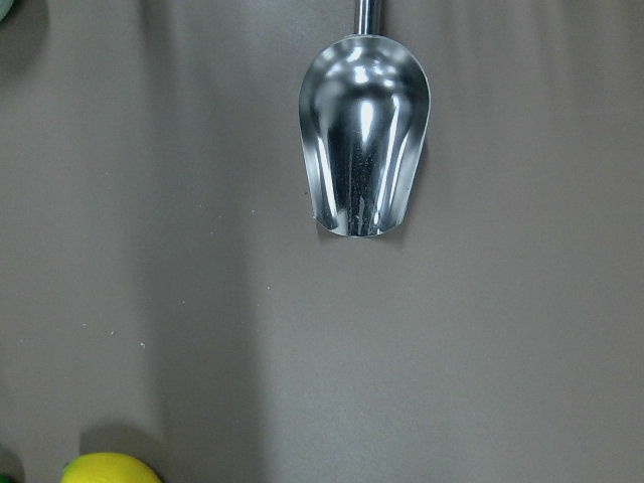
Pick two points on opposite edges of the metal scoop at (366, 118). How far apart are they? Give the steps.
Actual size ~ 9.4 cm
Edges: (299, 118), (428, 118)
Size in the image = 428 - 299 = 129 px
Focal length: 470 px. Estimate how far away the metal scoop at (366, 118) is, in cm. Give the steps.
Depth = focal length * actual size / size in the image = 470 * 9.4 / 129 = 34.2 cm
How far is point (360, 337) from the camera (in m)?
0.375
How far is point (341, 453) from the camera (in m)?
0.376
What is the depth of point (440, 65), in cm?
37.2
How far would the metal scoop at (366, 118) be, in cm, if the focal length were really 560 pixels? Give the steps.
Depth = focal length * actual size / size in the image = 560 * 9.4 / 129 = 40.8 cm
